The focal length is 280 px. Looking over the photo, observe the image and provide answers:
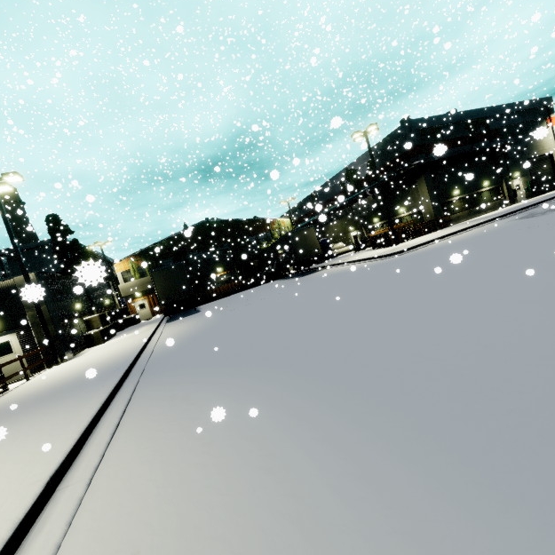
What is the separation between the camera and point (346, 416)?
3.34 m

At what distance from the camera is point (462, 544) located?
5.63 feet

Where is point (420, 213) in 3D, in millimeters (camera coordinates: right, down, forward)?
(14856, -6635, 29677)

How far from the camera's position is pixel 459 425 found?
2.66 m

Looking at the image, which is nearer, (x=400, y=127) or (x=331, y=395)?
(x=331, y=395)

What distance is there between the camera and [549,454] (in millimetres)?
2123

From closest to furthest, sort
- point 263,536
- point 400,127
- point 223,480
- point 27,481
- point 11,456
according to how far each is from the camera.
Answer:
1. point 263,536
2. point 223,480
3. point 27,481
4. point 11,456
5. point 400,127

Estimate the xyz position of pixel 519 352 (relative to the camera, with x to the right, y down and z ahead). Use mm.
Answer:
(3017, 931, 3550)

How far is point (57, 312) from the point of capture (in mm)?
15684

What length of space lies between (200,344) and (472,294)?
26.9 feet

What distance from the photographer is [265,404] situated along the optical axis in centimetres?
421

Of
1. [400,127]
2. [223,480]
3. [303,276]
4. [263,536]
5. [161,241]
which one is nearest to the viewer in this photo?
[263,536]

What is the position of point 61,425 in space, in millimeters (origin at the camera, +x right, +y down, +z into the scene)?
(-4028, 2769, 5265)

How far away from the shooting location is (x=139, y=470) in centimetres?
353

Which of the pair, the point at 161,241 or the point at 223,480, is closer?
the point at 223,480

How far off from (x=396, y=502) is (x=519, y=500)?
2.55 ft

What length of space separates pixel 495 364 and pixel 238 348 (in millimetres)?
5869

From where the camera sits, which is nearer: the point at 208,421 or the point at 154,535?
the point at 154,535

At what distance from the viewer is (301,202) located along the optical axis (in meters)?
51.6

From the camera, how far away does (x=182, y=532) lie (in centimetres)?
242

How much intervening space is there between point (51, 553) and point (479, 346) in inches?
209

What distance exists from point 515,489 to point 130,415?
5.85 meters

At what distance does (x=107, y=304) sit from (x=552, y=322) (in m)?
30.7
